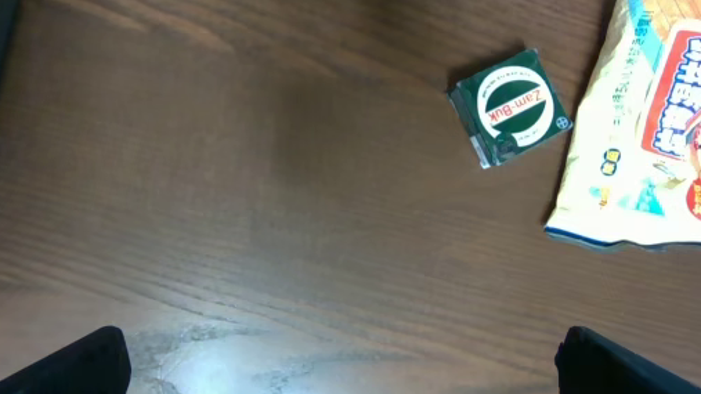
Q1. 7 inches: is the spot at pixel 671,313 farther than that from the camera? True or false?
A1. True

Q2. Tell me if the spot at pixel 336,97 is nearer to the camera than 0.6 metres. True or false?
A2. True

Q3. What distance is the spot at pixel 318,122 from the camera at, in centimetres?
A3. 31.2 centimetres from the camera.

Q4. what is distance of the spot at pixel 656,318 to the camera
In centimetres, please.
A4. It's about 34.4 centimetres away.

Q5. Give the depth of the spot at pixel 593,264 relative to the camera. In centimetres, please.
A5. It's 33.9 centimetres away.

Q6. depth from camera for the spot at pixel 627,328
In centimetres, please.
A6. 34.0 centimetres or so.

